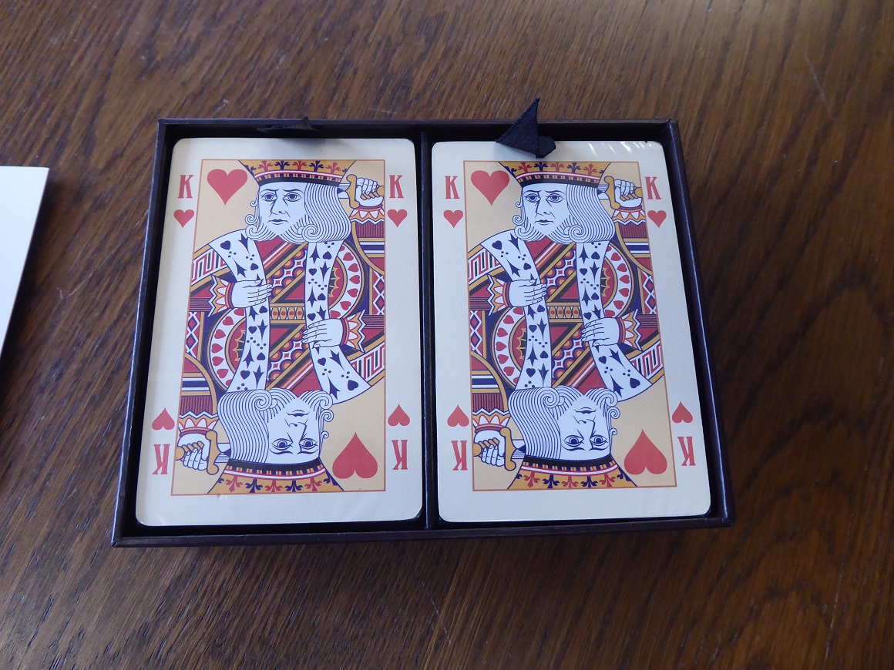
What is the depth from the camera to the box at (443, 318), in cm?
15.2
